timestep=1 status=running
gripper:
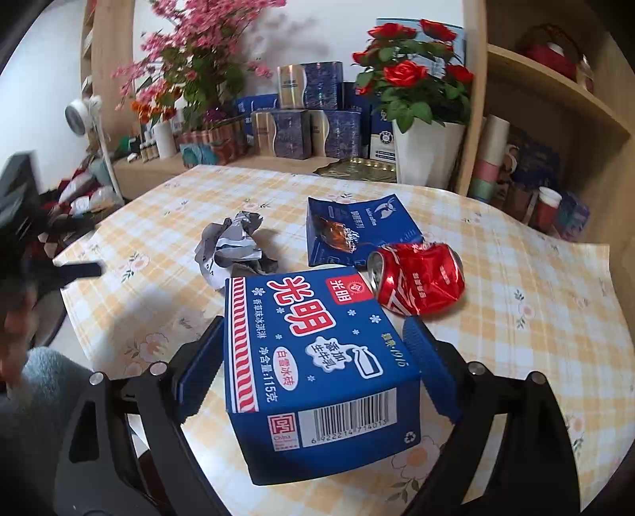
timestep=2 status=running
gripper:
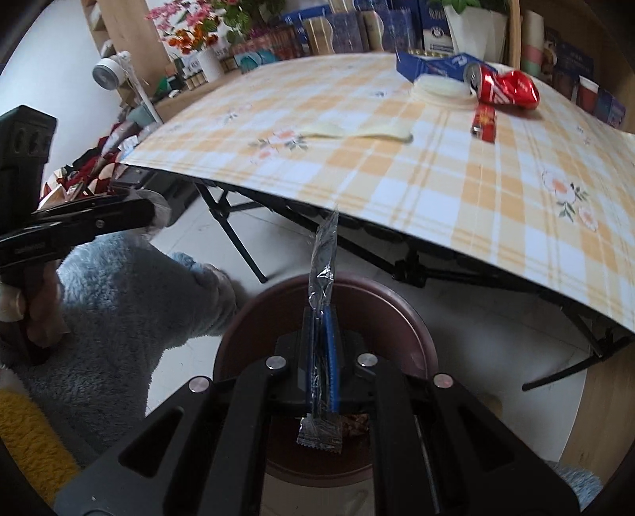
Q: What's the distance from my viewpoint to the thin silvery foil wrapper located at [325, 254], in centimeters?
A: Depth: 13 cm.
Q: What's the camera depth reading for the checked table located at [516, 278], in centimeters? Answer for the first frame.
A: Looks like 27 cm.
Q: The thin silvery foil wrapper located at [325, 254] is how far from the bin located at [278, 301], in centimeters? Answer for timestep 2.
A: Close to 20 cm.
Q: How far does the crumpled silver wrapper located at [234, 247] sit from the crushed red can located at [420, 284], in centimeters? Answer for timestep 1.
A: They're about 19 cm apart.
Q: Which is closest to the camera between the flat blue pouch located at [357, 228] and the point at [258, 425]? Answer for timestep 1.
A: The point at [258, 425] is nearer the lens.
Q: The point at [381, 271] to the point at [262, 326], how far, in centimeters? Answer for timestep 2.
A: Looks like 44 cm.
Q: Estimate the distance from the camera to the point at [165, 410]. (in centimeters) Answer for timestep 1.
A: Somewhere near 5 cm.
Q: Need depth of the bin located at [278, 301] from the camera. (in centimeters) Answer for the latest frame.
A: That's 32 cm.
